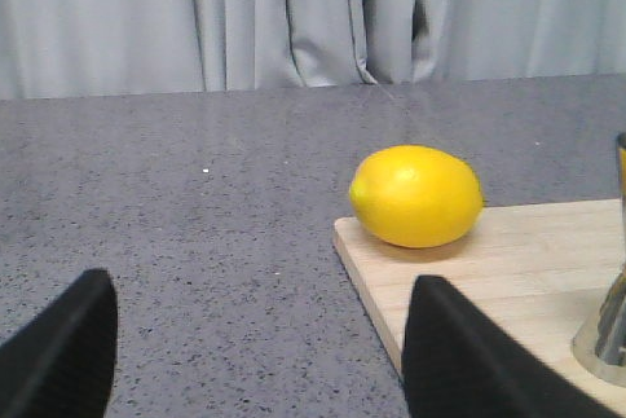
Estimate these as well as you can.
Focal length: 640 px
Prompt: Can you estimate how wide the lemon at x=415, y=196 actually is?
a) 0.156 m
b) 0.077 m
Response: b)

